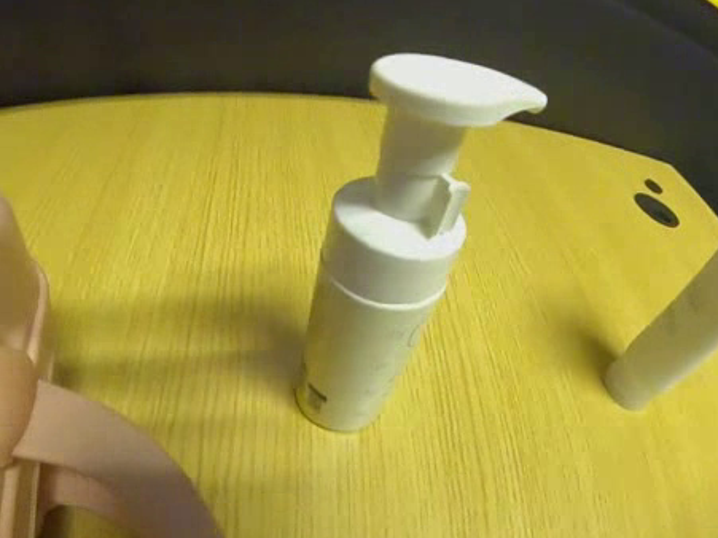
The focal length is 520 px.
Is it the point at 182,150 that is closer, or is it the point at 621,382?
the point at 621,382

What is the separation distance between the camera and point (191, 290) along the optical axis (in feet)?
0.911

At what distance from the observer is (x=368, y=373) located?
0.195 metres

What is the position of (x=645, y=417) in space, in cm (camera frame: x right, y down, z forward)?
(18.6, 9.1, 27.6)

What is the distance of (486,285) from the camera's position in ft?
1.070

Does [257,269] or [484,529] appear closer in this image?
[484,529]

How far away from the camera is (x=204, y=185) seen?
0.349 meters

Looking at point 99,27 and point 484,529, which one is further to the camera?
point 99,27

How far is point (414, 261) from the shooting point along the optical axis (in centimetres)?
15.2

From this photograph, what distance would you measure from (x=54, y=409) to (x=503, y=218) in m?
0.339

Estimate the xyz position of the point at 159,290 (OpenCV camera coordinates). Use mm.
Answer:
(-110, 11, 273)

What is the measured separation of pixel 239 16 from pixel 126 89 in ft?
0.463

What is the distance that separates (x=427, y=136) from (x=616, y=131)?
1.721 feet

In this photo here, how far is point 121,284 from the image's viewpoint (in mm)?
272

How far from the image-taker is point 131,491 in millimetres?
126

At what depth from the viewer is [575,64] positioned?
0.450m

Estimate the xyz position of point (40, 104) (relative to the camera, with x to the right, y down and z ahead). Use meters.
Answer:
(-0.296, -0.206, 0.420)

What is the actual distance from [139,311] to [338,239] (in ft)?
0.504

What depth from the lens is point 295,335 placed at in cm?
26.8

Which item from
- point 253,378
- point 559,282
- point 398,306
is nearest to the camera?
point 398,306

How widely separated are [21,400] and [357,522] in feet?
0.499

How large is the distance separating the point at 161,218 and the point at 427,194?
22.5cm

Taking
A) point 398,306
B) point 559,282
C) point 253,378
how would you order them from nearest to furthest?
point 398,306, point 253,378, point 559,282
